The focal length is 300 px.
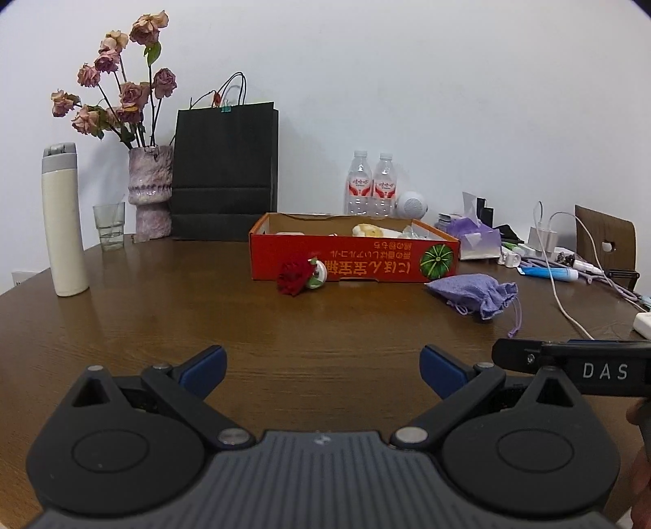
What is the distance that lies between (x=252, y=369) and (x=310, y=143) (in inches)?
25.53

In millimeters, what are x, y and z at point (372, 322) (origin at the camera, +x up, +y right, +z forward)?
(-57, 55, 337)

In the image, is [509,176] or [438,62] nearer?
[438,62]

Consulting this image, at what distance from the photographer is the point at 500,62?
652 millimetres

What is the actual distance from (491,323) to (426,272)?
0.15 meters

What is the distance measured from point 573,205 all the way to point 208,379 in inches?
47.50

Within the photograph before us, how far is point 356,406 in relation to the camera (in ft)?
0.69

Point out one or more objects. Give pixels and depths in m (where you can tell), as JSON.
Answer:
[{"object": "glass", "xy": [109, 225]}, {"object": "red cardboard box", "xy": [353, 260], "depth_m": 0.443}, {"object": "black paper bag", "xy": [226, 171], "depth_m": 0.646}, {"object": "purple drawstring pouch", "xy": [473, 291], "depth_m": 0.349}, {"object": "white flask", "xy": [63, 219]}, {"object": "tissue pack", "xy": [473, 236], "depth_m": 0.583}]

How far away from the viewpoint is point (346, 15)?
615 mm

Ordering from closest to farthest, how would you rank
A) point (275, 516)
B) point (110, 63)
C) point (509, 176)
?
point (275, 516) → point (110, 63) → point (509, 176)

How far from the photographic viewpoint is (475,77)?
0.68 m

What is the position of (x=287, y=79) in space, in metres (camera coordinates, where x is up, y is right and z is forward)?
(0.509, -0.098, 0.680)

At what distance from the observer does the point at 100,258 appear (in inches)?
20.81

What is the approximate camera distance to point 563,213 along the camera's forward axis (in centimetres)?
80.7

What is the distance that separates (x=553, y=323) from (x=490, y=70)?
78.5 centimetres

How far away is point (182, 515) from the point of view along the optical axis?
3.4 cm

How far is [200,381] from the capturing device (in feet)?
0.36

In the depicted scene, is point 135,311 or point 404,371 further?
point 135,311
